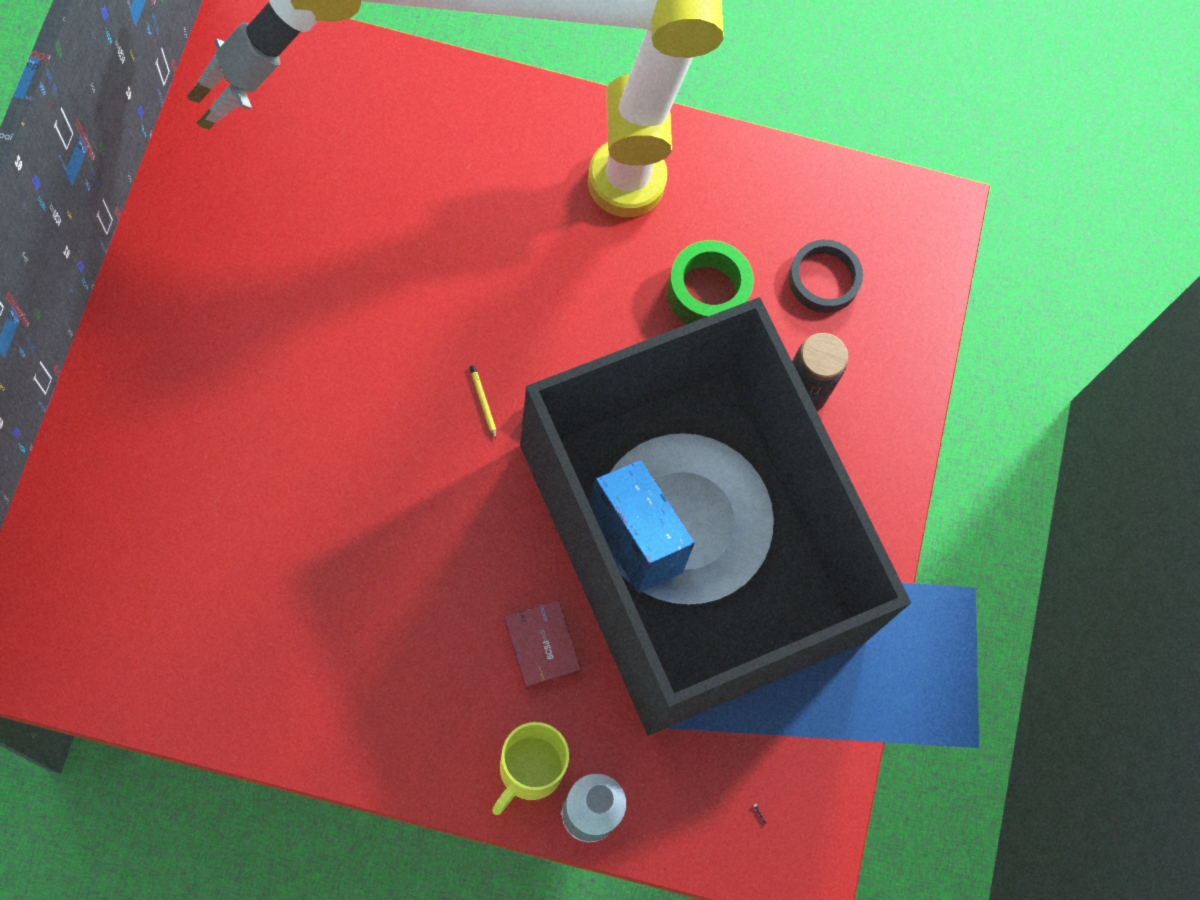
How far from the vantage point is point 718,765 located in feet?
6.549

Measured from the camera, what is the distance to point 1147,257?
299.0cm

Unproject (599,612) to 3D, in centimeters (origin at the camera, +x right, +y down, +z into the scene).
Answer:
(-0.1, 19.6, 199.6)

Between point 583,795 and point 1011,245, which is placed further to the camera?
point 1011,245

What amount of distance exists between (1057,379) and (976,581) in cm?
40.5

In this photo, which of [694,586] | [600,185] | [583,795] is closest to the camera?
[583,795]

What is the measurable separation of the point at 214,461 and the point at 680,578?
1.968 feet

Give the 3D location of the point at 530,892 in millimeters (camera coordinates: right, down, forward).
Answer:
(-108, 686, 2561)

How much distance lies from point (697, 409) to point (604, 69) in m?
1.104

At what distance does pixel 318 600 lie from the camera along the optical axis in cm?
202.0

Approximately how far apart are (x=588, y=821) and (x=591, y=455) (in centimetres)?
48.5

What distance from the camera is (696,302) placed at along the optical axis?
2.131m

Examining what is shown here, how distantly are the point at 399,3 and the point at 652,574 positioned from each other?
0.727m

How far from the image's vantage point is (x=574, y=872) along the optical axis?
8.449 ft

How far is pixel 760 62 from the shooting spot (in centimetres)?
305.3

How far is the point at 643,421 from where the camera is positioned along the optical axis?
2.122m

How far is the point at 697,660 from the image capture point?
6.662 ft

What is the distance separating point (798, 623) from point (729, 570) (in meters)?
0.108

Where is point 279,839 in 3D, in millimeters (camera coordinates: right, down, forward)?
(-496, 603, 2556)

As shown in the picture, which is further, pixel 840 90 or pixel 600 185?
pixel 840 90

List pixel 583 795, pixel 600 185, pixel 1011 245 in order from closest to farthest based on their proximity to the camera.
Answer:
pixel 583 795 → pixel 600 185 → pixel 1011 245

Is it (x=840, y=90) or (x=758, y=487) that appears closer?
(x=758, y=487)

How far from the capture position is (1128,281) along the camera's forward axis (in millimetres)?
2971
